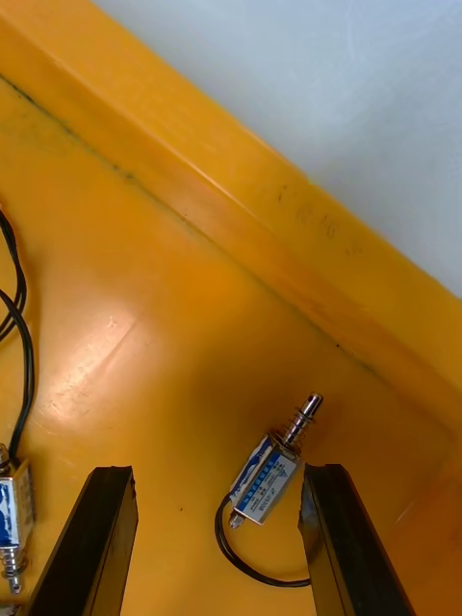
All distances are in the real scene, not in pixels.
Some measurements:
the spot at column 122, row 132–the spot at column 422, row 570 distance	18 cm.
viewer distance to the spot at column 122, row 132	10 cm.
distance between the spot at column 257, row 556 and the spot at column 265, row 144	16 cm.
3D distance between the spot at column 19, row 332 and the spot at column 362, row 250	13 cm.
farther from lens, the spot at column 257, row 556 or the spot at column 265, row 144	The spot at column 257, row 556.
